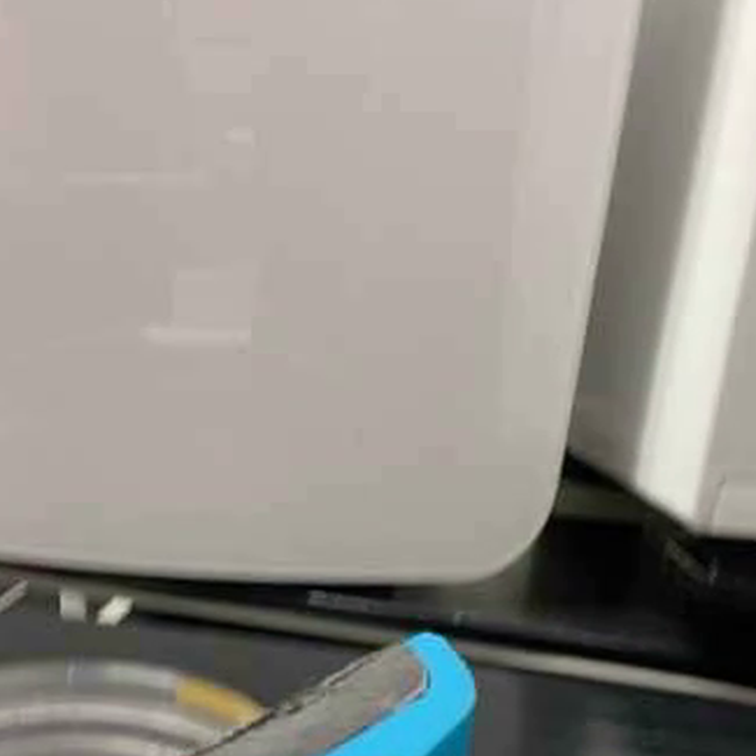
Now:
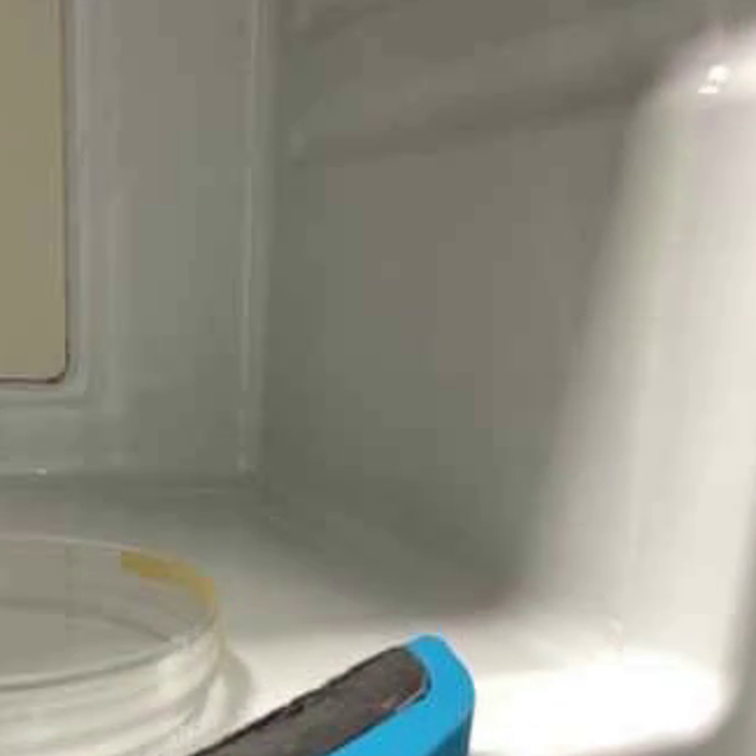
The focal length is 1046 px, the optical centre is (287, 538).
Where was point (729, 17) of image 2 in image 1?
out of view
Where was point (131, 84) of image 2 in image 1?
out of view
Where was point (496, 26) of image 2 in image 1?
out of view
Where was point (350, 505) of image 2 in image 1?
out of view
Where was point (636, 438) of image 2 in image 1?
out of view
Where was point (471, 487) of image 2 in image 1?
out of view
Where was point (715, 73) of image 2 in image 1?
out of view
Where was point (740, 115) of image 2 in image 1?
out of view
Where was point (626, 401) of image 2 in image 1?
out of view
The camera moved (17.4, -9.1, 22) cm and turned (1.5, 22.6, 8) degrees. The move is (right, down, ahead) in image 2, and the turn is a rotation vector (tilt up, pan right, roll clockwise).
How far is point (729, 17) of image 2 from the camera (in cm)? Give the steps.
In image 1: out of view, so can't triangulate
Depth by eye ≈ 21.0 cm
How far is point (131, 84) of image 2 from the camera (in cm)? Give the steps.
In image 1: out of view, so can't triangulate
Depth by eye ≈ 40.0 cm
